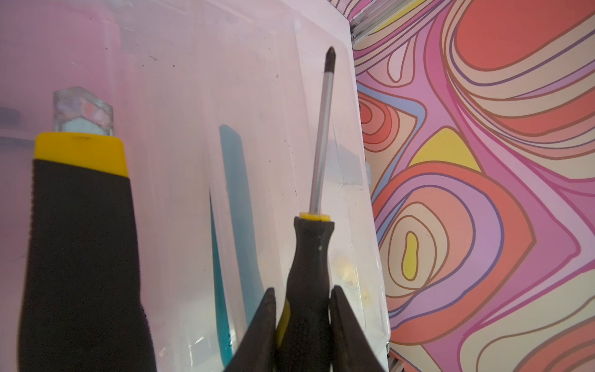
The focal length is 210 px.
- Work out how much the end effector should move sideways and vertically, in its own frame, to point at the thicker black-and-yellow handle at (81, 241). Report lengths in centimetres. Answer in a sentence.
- The gripper should go 9.0 cm to the left and 2.9 cm up.
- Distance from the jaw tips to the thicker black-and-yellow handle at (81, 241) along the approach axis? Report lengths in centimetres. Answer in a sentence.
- Measured along the approach axis, the fingertips are short of the thicker black-and-yellow handle at (81, 241) by 0.7 cm.
